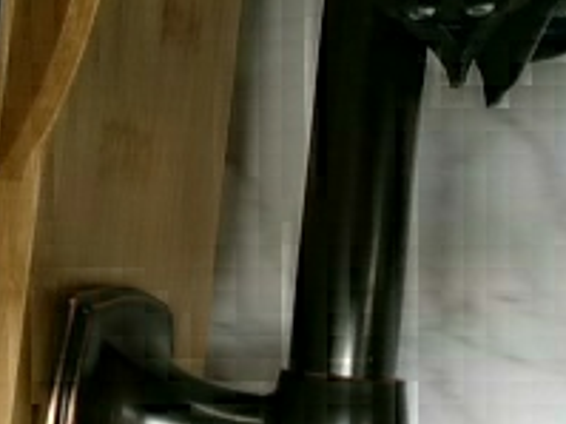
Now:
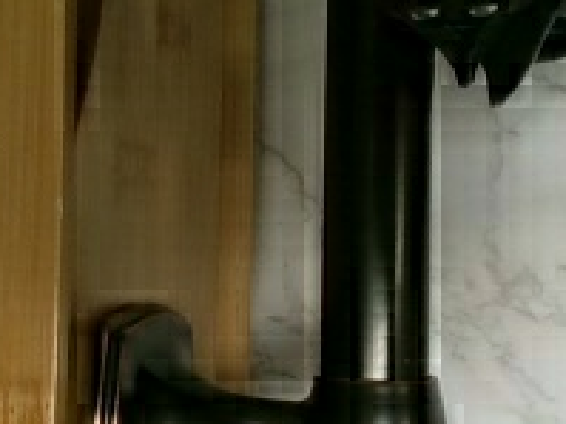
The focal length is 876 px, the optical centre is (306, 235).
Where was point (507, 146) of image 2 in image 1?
[460, 175]
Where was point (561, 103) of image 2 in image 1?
[516, 137]
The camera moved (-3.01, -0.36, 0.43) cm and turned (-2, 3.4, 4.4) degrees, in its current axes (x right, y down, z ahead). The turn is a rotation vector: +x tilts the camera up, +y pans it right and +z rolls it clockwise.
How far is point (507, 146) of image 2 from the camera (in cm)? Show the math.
Match in image 1: (460, 175)
Lens distortion: small
Without the rotation = (460, 175) rotated by (2, -3.4, -4.4) degrees = (401, 135)
Disparity in x = 401 - 507 = -106 px
Pixels from centre = 401 - 306 = 95 px
Depth = (focal length * move right - pixels from centre * move ahead) / disparity = (876 * (-3.01) - 95 * 0.43) / (-106) = (-2636.76 - 40.85) / (-106) = -2677.61 / (-106) = 25.3 cm
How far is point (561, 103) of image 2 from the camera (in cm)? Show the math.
Match in image 1: (516, 137)
Lens distortion: small
Without the rotation = (516, 137) rotated by (2, -3.4, -4.4) degrees = (453, 94)
Disparity in x = 453 - 561 = -108 px
Pixels from centre = 453 - 306 = 147 px
Depth = (focal length * move right - pixels from centre * move ahead) / disparity = (876 * (-3.01) - 147 * 0.43) / (-108) = (-2636.76 - 63.21) / (-108) = -2699.97 / (-108) = 25.0 cm
